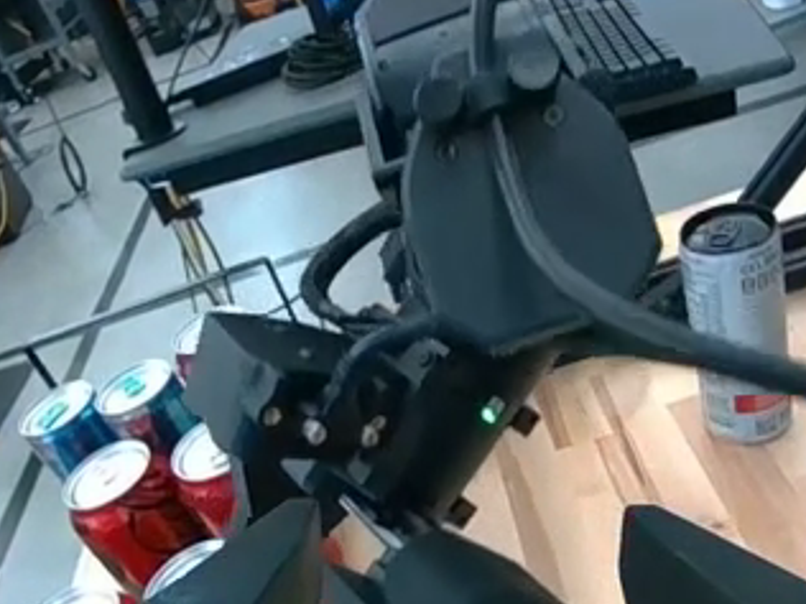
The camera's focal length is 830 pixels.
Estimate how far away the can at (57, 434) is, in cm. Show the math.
Physical size ≈ 4.5 cm
Endpoints: (36, 450), (95, 407)
Size in pixels = √((95 − 36)² + (450 − 407)²) = 73 px
Depth = focal length × physical size ÷ size in pixels = 830 × 4.5 ÷ 73 = 51.2 cm
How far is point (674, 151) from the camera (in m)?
2.78
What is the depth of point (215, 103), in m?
1.13
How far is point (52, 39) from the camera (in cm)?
565.2
